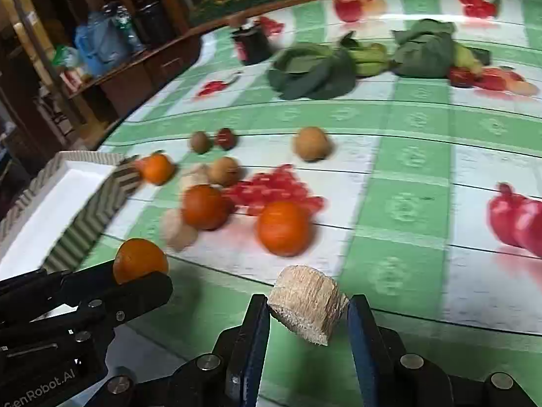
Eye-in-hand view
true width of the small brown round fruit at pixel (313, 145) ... 27mm
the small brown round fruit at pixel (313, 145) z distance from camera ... 218mm
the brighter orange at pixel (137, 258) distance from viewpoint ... 149mm
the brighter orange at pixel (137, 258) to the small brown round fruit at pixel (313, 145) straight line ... 143mm
